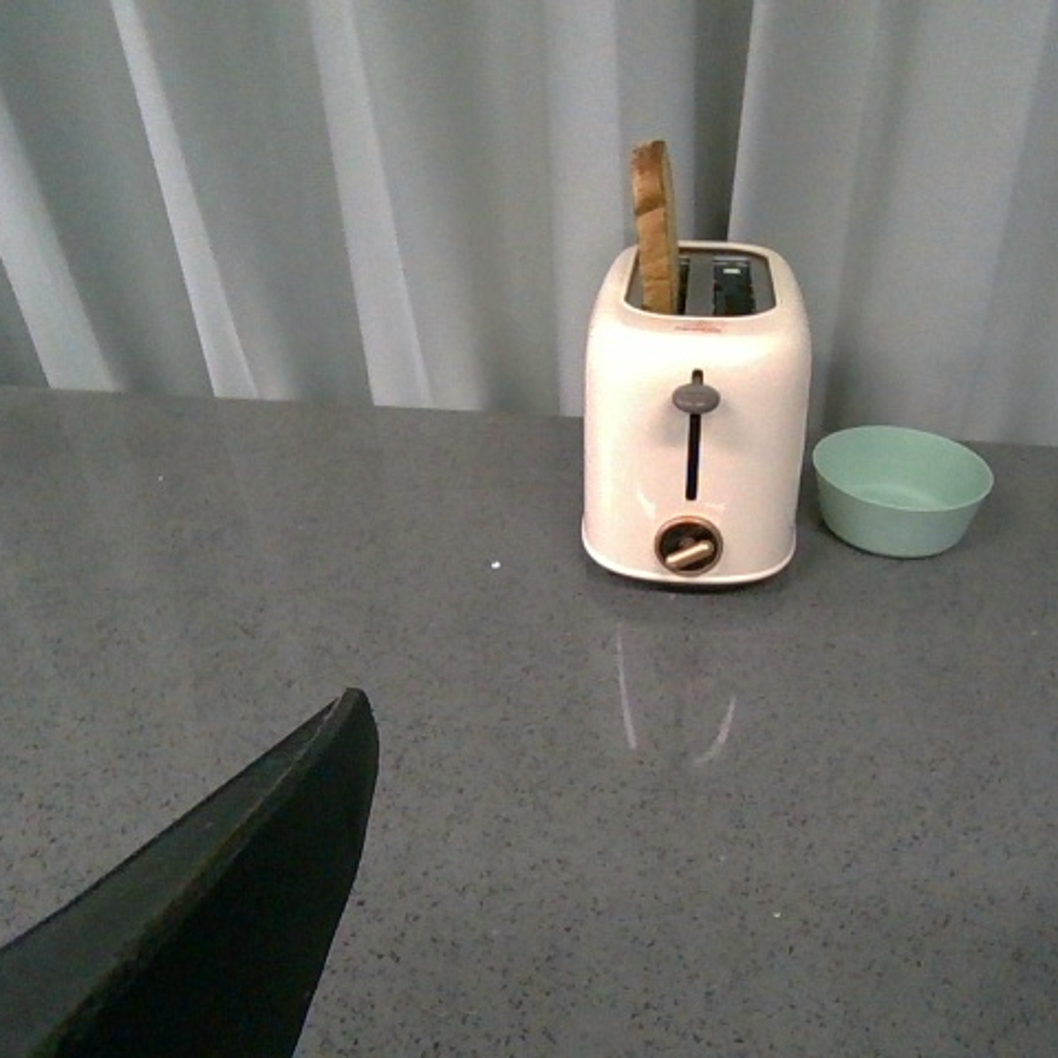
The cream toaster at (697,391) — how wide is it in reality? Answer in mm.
The width of the cream toaster at (697,391) is 125 millimetres.

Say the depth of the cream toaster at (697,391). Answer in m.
The distance from the camera to the cream toaster at (697,391) is 0.451 metres.

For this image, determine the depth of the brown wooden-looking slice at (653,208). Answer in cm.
From the lens, the brown wooden-looking slice at (653,208) is about 50.3 centimetres away.

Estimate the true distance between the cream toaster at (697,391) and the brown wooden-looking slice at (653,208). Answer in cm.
Between the cream toaster at (697,391) and the brown wooden-looking slice at (653,208), the distance is 12.7 centimetres.

